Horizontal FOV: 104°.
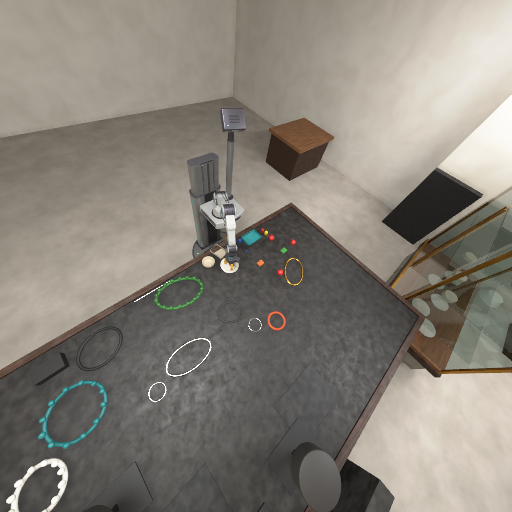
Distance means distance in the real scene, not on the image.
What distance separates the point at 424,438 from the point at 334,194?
331.7 cm

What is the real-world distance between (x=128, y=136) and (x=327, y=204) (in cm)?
376.2

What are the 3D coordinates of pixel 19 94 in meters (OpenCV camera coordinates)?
(-3.472, -2.371, 2.885)

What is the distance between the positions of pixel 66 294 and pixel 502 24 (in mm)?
5189

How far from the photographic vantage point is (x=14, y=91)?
2839mm

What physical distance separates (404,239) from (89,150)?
5.350 meters

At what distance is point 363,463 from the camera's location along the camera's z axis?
1.681 metres

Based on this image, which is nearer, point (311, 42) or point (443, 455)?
point (443, 455)

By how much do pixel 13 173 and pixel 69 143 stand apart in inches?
35.72

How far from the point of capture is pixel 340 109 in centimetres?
340.3

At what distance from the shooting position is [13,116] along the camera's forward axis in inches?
117.62

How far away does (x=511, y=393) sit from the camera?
7.149ft

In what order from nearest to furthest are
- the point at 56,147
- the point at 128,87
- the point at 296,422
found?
the point at 296,422, the point at 56,147, the point at 128,87

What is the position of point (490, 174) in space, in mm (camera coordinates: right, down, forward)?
(2710, -942, 2271)

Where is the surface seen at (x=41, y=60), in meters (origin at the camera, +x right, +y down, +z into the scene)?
(-3.064, -2.793, 2.807)

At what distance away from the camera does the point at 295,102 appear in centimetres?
392.7

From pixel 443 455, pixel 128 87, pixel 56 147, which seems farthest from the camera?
pixel 128 87

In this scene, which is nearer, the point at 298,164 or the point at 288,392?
the point at 288,392

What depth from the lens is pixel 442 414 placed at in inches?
77.45

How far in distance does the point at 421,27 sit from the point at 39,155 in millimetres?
5428

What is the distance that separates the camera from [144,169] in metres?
3.164

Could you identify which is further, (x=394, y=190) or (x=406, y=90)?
(x=394, y=190)

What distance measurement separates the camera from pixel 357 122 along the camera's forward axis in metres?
3.313
